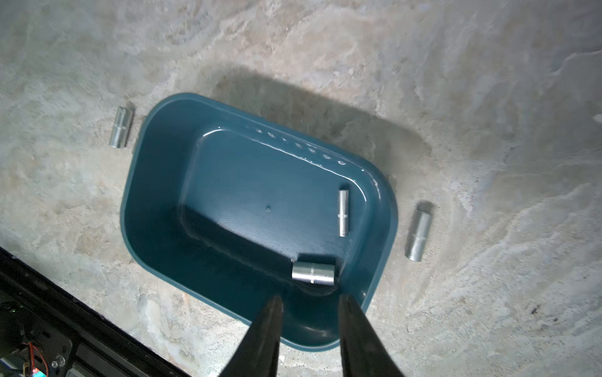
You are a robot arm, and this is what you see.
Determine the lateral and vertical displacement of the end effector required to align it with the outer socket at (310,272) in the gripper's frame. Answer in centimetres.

right: 0.5 and down: 9.0

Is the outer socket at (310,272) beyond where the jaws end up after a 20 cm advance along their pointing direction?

No.

